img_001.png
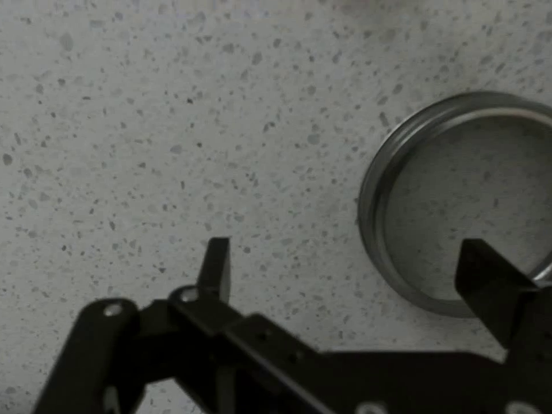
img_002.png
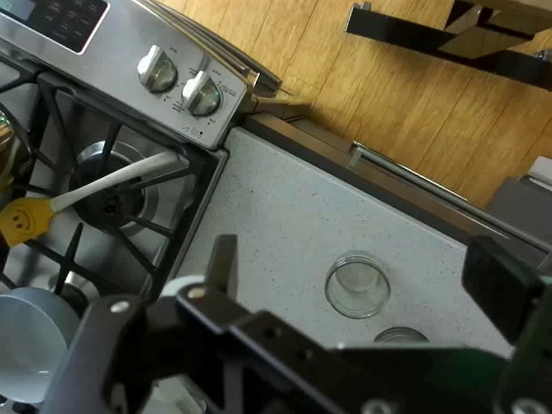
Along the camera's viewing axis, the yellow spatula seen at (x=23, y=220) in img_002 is 632 mm out.
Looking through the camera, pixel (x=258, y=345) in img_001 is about 88 mm away.
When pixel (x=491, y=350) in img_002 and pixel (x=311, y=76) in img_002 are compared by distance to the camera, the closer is pixel (x=491, y=350) in img_002.
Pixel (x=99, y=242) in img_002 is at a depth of 642 mm.
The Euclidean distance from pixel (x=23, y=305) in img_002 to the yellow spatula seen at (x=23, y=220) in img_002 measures 147 mm.
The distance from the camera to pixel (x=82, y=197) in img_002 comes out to 612 mm.
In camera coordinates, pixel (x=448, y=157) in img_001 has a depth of 168 mm.
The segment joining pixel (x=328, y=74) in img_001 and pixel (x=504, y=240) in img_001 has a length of 102 mm.
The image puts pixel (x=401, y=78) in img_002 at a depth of 1414 mm.
